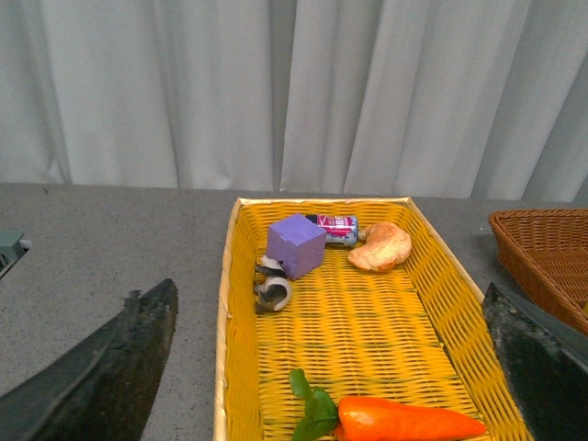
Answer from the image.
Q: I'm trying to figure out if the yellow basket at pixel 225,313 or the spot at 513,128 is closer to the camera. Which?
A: The yellow basket at pixel 225,313
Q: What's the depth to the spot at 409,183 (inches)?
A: 28.8 inches
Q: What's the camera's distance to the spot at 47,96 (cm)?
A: 62.5 centimetres
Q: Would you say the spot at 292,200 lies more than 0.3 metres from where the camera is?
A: Yes
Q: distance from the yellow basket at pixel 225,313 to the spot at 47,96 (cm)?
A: 54.1 centimetres
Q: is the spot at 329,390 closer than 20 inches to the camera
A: Yes
